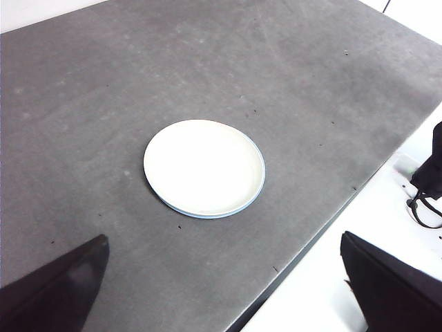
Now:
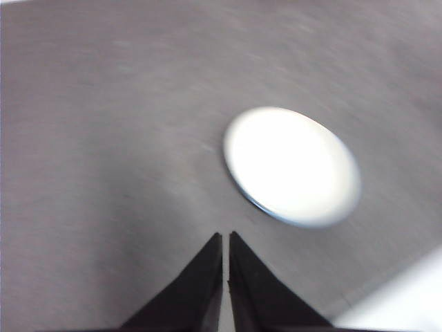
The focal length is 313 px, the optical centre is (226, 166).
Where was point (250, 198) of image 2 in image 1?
[177, 210]
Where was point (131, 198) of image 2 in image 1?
[58, 241]
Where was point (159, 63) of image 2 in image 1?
[63, 102]
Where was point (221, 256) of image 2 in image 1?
on the gripper
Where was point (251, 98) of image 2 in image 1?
[161, 116]
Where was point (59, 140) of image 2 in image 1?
out of view
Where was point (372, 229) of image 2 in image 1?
[291, 207]
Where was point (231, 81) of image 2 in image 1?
[139, 104]
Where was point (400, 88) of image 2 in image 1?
[293, 78]
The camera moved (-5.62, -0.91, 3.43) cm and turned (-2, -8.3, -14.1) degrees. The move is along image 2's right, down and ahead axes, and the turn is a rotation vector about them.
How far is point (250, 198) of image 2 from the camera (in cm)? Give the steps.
Match in image 1: (177, 210)
Lens distortion: small
Without the rotation = (177, 210) rotated by (2, 8.3, 14.1) degrees = (215, 191)
Parallax in x = 215 - 250 = -35 px
Pixels from centre = 215 - 226 = -11 px
Depth = (focal length × move right - pixels from centre × move ahead) / parallax = (313 × (-5.62) - (-11) × 3.43) / (-35) = (-1759.06 - (-37.73)) / (-35) = -1721.33 / (-35) = 49.2 cm
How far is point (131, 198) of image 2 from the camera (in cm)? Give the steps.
Match in image 1: (58, 241)
Lens distortion: small
Without the rotation = (58, 241) rotated by (2, 8.3, 14.1) degrees = (102, 190)
Parallax in x = 102 - 131 = -29 px
Pixels from centre = 102 - 226 = -124 px
Depth = (focal length × move right - pixels from centre × move ahead) / parallax = (313 × (-5.62) - (-124) × 3.43) / (-29) = (-1759.06 - (-425.32)) / (-29) = -1333.74 / (-29) = 46.0 cm
